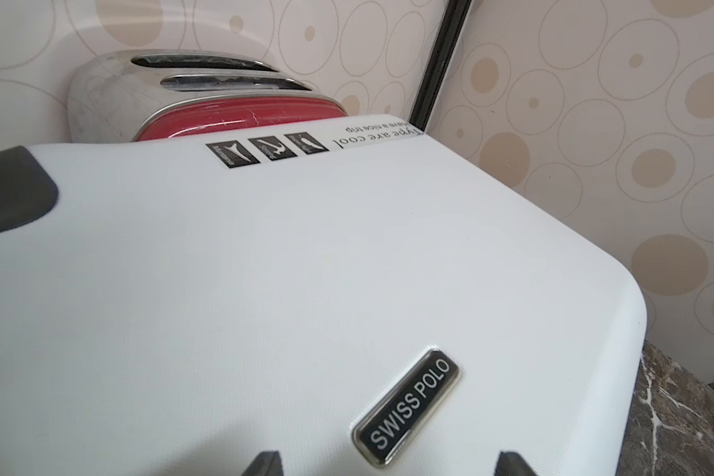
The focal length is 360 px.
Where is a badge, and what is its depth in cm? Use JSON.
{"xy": [406, 408], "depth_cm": 13.3}
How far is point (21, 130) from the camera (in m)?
0.341
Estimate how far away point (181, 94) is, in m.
0.300
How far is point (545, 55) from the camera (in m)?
0.634
